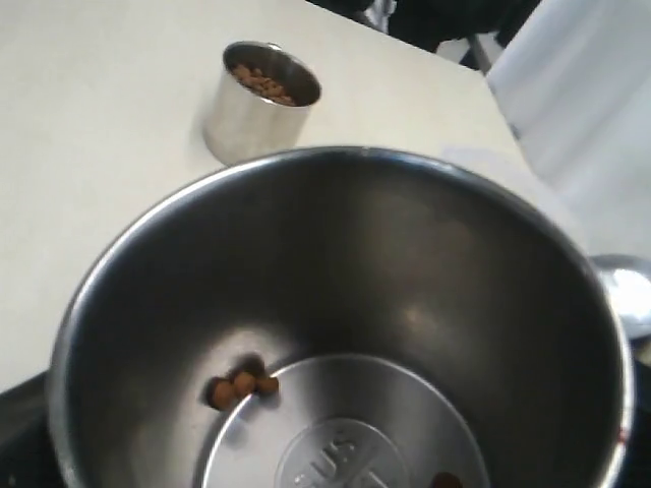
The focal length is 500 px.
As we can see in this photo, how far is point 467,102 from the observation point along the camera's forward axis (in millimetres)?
755

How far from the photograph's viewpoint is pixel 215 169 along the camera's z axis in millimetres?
426

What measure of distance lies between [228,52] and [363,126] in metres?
0.208

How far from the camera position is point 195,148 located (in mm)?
433

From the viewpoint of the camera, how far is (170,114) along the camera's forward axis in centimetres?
44.7

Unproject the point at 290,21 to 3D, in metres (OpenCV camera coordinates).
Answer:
(-0.045, -0.267, 0.670)

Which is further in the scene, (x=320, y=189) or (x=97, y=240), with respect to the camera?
(x=97, y=240)

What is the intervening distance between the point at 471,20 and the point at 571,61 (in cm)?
44.3

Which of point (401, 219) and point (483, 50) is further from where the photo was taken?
point (483, 50)

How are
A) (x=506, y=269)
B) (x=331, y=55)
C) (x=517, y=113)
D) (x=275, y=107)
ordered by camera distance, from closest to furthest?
(x=506, y=269), (x=275, y=107), (x=331, y=55), (x=517, y=113)

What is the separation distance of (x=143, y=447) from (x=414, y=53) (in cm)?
77.9

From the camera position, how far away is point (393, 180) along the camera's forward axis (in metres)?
0.104

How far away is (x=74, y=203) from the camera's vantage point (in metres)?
0.346

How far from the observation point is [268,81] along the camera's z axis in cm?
45.2

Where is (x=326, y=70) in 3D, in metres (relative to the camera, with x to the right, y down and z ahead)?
(0.002, -0.190, 0.626)

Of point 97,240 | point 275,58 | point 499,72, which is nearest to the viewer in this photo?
point 97,240

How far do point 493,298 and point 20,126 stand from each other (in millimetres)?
379

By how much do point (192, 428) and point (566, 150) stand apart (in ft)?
2.023

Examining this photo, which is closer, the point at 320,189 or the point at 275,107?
the point at 320,189

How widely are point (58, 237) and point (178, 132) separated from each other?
14.9 cm

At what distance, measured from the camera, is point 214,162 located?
431mm

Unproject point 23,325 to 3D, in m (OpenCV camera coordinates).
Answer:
(-0.167, 0.057, 0.281)

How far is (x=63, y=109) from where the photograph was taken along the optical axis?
0.397 m
